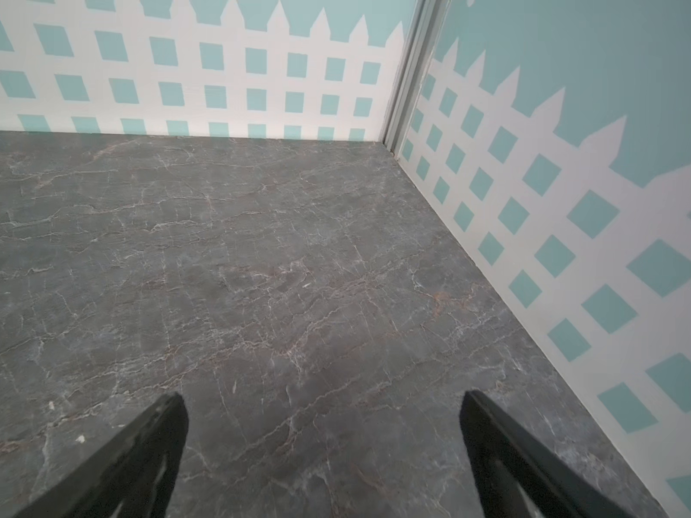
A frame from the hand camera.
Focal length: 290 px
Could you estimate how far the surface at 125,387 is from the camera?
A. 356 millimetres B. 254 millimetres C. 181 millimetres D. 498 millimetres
C

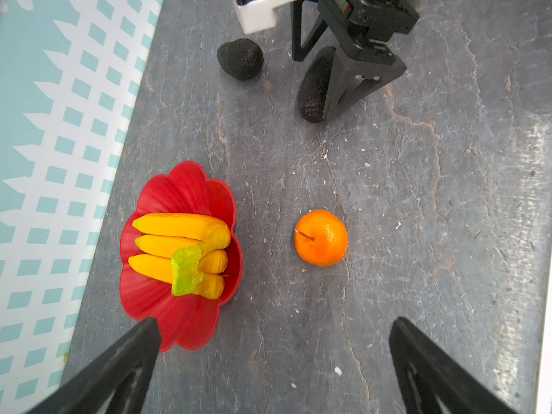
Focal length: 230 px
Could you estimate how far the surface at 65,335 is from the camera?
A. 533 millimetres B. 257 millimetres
A

